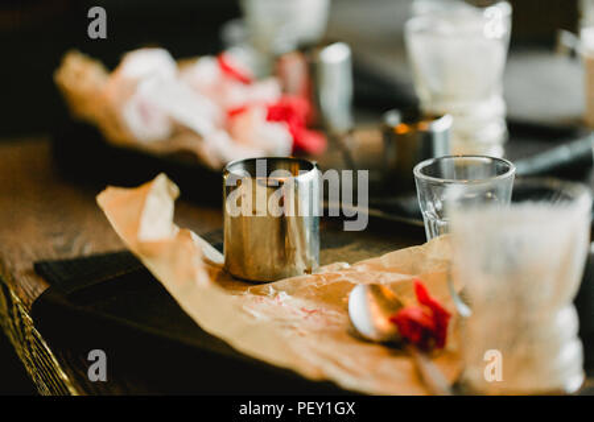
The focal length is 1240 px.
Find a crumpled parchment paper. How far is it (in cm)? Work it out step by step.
Pixel: (283, 303)
Edges: (98, 201), (457, 364)
Size in the image = √((457 - 98)² + (364 - 201)²) = 394 px
Actual size ≈ 22.9 cm
Depth = focal length × actual size / size in the image = 1240 × 22.9 / 394 = 72.1 cm
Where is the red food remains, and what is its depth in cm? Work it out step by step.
Pixel: (423, 321)
Edges: (415, 280), (432, 347)
Size in the image = √((432 - 415)² + (347 - 280)²) = 69 px
Actual size ≈ 3.8 cm
Depth = focal length × actual size / size in the image = 1240 × 3.8 / 69 = 68.3 cm
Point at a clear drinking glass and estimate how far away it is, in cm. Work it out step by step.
Pixel: (460, 186)
Edges: (419, 201), (515, 168)
Size in the image = √((515 - 419)² + (201 - 168)²) = 102 px
Actual size ≈ 6.3 cm
Depth = focal length × actual size / size in the image = 1240 × 6.3 / 102 = 76.6 cm
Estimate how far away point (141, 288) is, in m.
0.79
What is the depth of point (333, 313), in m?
0.73
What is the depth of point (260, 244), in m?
0.79
